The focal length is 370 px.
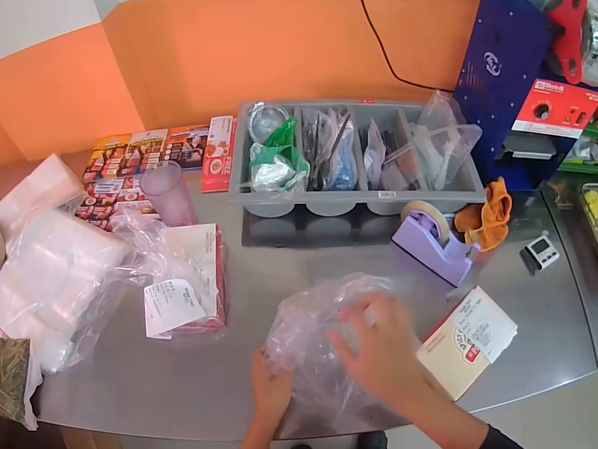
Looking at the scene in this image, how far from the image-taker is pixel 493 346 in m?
0.52

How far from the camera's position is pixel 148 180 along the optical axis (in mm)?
627

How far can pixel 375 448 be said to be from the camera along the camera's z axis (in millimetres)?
1127

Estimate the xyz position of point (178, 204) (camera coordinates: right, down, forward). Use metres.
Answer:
(-0.231, -0.039, 0.673)

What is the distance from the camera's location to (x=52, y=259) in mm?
656

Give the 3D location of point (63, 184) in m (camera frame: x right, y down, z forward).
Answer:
(-0.564, -0.101, 0.744)

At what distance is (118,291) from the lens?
65.2 cm

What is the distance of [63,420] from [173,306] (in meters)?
0.41

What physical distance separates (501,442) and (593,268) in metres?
0.63

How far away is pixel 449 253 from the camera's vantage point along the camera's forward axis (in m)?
0.64

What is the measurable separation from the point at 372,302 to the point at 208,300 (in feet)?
1.00

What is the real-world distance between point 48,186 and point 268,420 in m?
0.74

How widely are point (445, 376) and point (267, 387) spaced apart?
0.910 ft

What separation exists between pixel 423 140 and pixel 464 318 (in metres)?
0.41

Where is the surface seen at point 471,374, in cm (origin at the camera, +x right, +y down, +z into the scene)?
(27.8, 23.7, 50.2)

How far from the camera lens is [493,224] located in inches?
27.47

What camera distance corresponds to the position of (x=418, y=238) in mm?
651

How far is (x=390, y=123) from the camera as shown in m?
0.82
